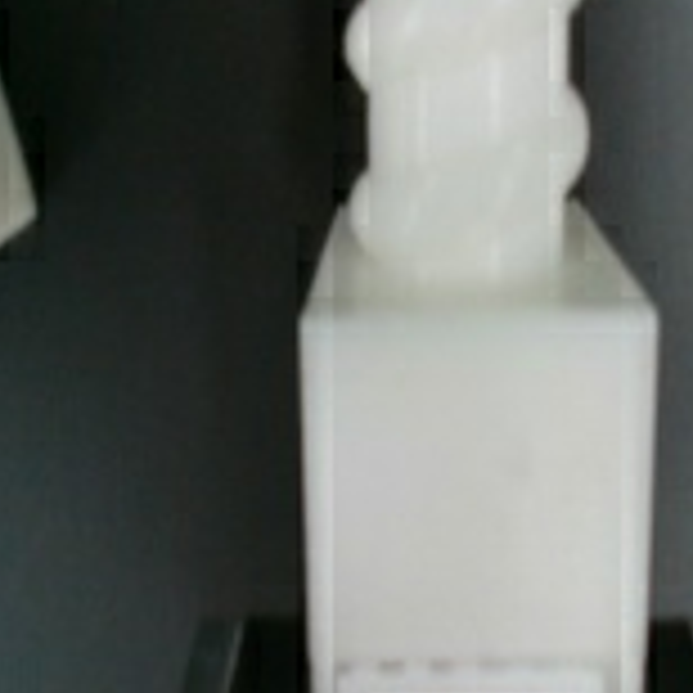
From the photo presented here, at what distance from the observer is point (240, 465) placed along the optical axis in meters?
0.10

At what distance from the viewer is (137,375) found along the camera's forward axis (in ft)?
0.32

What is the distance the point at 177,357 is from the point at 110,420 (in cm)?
1.1

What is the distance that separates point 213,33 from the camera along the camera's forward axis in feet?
0.30

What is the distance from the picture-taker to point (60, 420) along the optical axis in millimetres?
100

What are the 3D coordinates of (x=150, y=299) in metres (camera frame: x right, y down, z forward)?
(-0.026, -0.004, 0.096)

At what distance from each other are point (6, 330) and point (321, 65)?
0.05 meters

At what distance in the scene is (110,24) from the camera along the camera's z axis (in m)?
0.09

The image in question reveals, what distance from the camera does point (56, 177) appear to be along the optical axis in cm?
9.5

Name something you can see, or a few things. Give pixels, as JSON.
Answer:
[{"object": "small white oblong plastic leg", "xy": [465, 425]}]

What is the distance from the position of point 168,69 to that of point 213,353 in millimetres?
21

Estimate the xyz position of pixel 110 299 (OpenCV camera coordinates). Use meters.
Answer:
(-0.031, -0.004, 0.097)

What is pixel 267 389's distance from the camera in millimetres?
97

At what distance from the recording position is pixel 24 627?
10.5 cm
